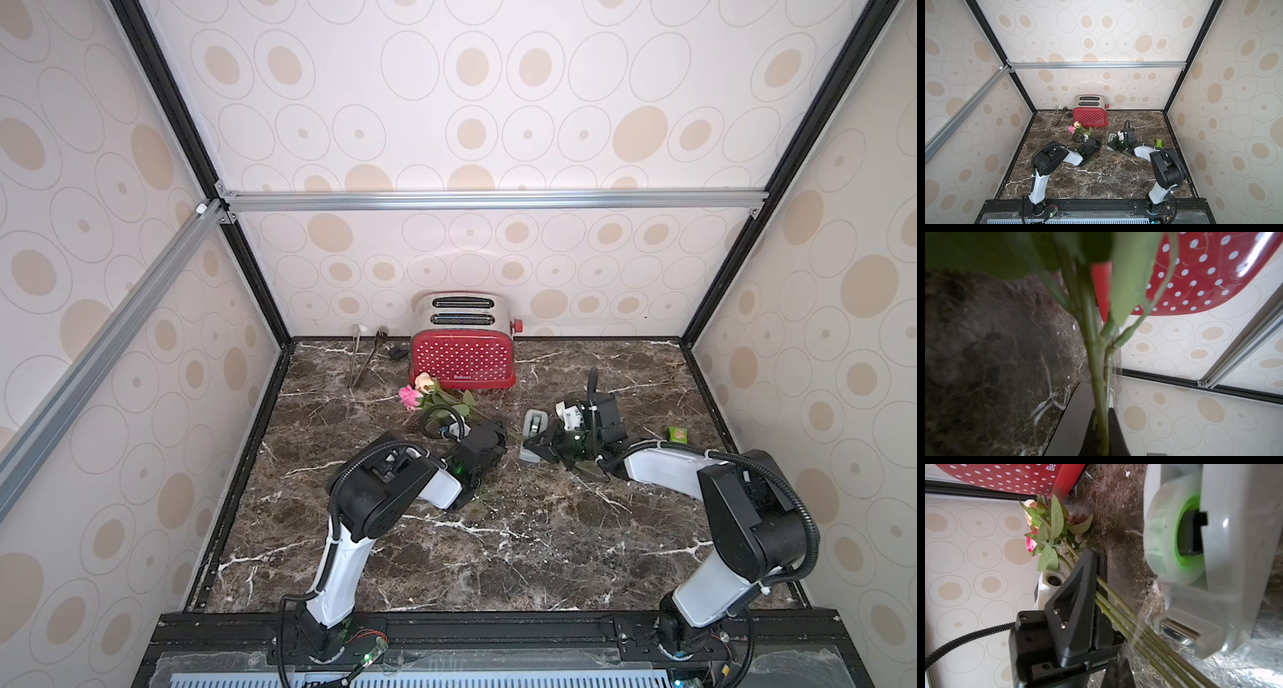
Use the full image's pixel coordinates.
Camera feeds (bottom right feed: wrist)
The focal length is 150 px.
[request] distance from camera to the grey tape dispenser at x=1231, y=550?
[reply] 62 mm
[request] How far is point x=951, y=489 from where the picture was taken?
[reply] 580 mm
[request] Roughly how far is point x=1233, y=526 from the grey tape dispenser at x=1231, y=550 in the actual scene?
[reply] 10 mm
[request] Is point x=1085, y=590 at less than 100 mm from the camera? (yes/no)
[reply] no
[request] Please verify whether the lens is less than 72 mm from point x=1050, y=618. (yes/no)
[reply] no
